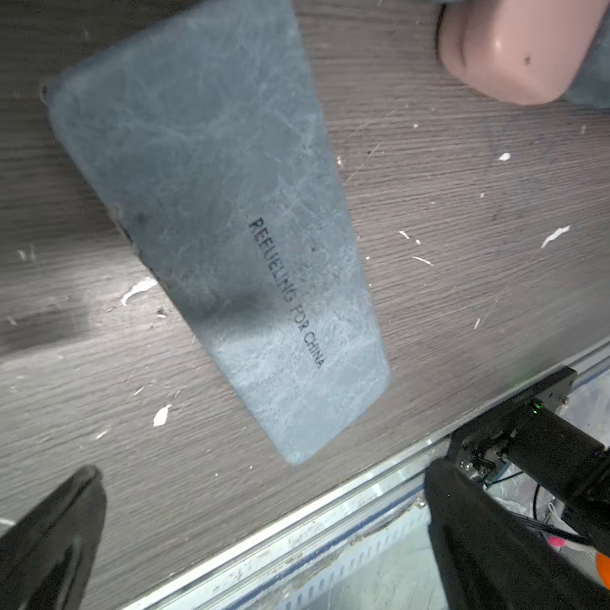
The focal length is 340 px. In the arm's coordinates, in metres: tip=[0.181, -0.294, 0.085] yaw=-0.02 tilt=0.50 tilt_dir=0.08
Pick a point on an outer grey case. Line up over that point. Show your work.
Outer grey case: pixel (188, 123)
Where the gripper would land: (185, 360)
Offset right in the image ≈ -0.003 m
Offset up in the image ≈ 0.086 m
Image right, in the arm's axes = (cos(yaw), sin(yaw)) = (cos(-0.02), sin(-0.02)) = (1.000, -0.020)
Image up, in the arm's axes = (-sin(yaw), cos(yaw)) = (0.020, 1.000)
Move = offset right × image right + offset up × image up = -0.003 × (1.000, -0.020) + 0.086 × (0.020, 1.000) = (-0.001, 0.086) m
Target = tip + move = (0.181, -0.294) + (-0.001, 0.086) = (0.180, -0.208) m
Length of the move = √((-0.001)² + 0.086²) = 0.086 m
Lined up to begin with (within 0.02 m)? 0.086 ≥ 0.02, so no
